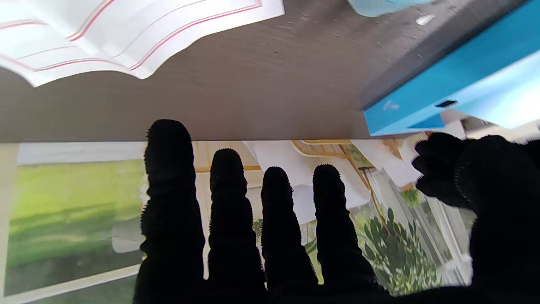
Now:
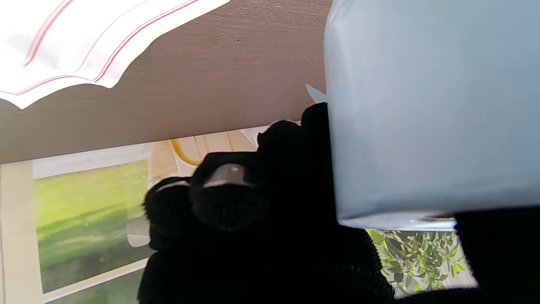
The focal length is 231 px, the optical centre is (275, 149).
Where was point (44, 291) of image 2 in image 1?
[5, 294]
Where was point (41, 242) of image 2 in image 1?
[13, 236]
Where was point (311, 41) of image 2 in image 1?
[339, 65]
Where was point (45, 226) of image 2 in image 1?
[22, 218]
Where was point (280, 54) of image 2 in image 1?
[308, 73]
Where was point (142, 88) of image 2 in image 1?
[166, 84]
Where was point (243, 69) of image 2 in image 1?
[269, 82]
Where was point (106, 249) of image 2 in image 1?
[87, 252]
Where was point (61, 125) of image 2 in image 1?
[67, 110]
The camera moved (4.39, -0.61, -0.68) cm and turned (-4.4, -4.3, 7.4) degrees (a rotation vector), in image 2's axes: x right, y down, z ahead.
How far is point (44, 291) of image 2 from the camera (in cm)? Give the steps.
Match in image 1: (5, 294)
Lens distortion: too large to triangulate
Depth ≈ 33.0 cm
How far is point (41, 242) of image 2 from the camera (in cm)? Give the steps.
Match in image 1: (13, 236)
Lens distortion: too large to triangulate
Depth ≈ 34.7 cm
